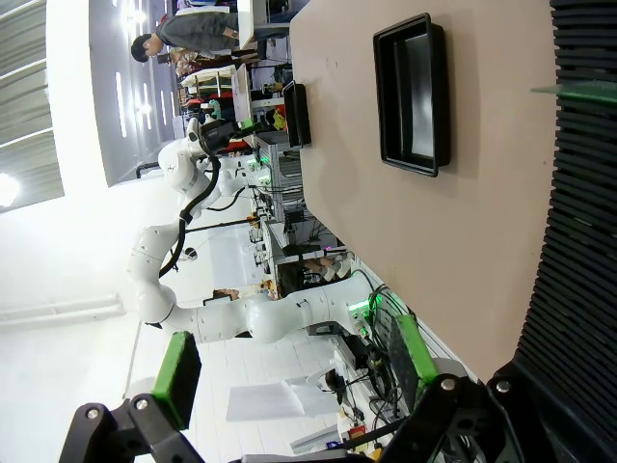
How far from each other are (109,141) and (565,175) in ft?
15.045

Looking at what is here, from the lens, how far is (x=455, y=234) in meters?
0.407

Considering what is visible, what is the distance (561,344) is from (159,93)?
24.341 ft

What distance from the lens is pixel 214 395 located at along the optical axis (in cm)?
291.0

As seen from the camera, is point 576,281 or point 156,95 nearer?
point 576,281

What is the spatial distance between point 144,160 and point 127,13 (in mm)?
2448

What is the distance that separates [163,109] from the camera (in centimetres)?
631.1

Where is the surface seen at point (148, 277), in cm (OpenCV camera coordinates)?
(-46.1, 11.0, 93.2)

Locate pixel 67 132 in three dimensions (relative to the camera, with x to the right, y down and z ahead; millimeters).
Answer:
(-2758, -1214, 3183)

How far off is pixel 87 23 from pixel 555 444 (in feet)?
14.875

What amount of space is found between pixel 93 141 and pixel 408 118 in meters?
3.994

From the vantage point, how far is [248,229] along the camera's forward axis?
2915 mm

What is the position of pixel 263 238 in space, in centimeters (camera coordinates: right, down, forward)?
(-36.0, -0.4, 275.9)

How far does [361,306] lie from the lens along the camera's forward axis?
103.3cm

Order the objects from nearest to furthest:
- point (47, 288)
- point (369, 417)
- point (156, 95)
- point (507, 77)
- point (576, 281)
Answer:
point (576, 281)
point (507, 77)
point (369, 417)
point (47, 288)
point (156, 95)

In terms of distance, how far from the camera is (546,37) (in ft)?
0.690

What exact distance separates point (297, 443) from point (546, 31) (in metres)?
2.700

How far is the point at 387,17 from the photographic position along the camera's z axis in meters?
0.436

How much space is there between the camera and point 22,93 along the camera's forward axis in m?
2.789

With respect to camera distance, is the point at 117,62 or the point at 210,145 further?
the point at 117,62

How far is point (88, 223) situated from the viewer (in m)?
3.630

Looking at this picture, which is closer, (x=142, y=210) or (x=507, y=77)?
(x=507, y=77)

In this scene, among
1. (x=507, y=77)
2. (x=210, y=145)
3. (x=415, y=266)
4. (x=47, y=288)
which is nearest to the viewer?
(x=507, y=77)
